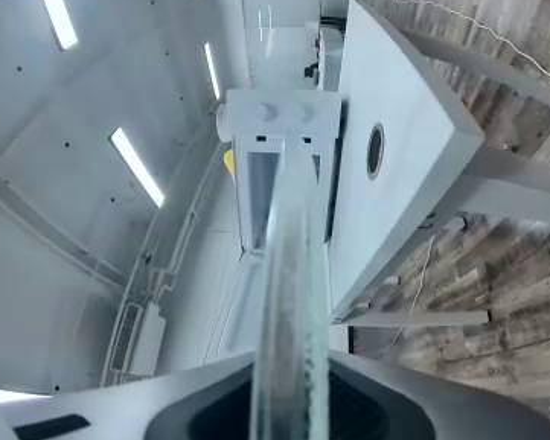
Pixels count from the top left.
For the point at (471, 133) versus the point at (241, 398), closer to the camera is the point at (241, 398).
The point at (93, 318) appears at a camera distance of 2423mm.
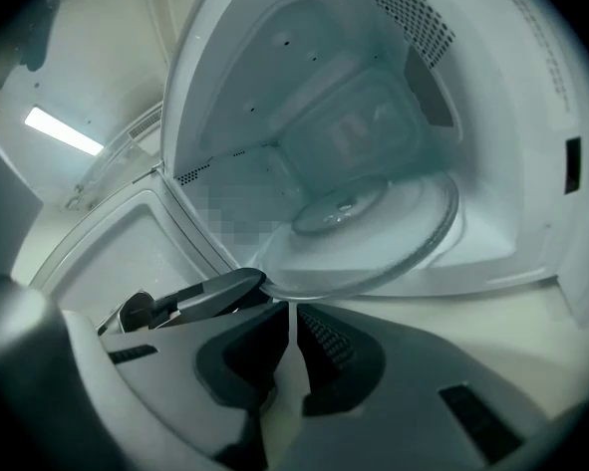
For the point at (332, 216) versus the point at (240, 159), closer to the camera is the point at (332, 216).
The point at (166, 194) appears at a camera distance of 172mm.
